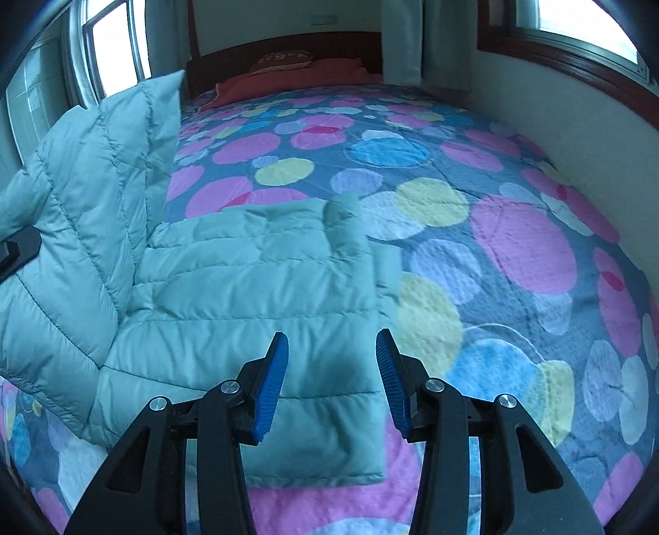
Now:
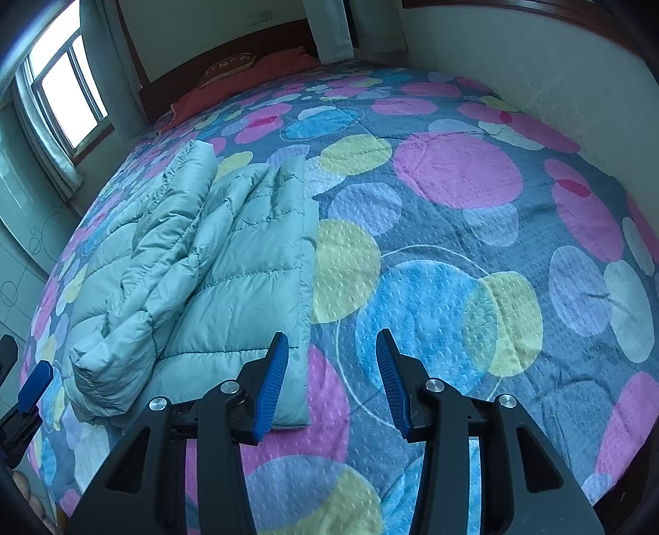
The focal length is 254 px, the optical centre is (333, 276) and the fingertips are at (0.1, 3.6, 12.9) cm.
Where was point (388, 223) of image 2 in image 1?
[469, 293]
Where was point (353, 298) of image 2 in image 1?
[433, 368]
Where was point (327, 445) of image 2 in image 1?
[393, 509]
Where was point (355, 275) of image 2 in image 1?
[438, 344]
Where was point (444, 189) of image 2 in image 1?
[517, 266]
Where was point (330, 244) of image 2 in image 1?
[413, 304]
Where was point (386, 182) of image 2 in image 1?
[467, 245]
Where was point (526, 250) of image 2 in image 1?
[573, 341]
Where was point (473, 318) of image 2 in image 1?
[530, 402]
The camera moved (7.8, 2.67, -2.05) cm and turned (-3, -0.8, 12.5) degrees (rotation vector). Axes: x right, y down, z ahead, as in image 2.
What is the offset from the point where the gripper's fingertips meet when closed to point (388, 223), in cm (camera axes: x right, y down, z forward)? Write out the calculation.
Match in image 1: (469, 293)
Lens distortion: too large to triangulate
Depth by eye: about 23.2 cm
Right of the camera: about 5.2 cm
Down from the camera: about -5.1 cm
From the fingertips = (right, down, depth) - fingertips = (5.2, -5.1, 23.2) - (0.1, 3.6, 12.9) = (5.1, -8.7, 10.3) cm
Between the fingers? no
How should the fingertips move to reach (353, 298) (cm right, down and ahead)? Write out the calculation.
Match in image 1: (433, 368)
Lens distortion: too large to triangulate
Depth by eye: about 19.8 cm
Right of the camera = (x - centre x) * depth / focal length = (353 - 333) * 19.8 / 254 = 1.6 cm
Down from the camera = (y - centre y) * depth / focal length = (298 - 276) * 19.8 / 254 = 1.7 cm
From the fingertips = (right, down, depth) - fingertips = (1.6, 1.7, 19.8) - (0.1, 3.6, 12.9) = (1.5, -1.9, 6.9) cm
Between the fingers? no
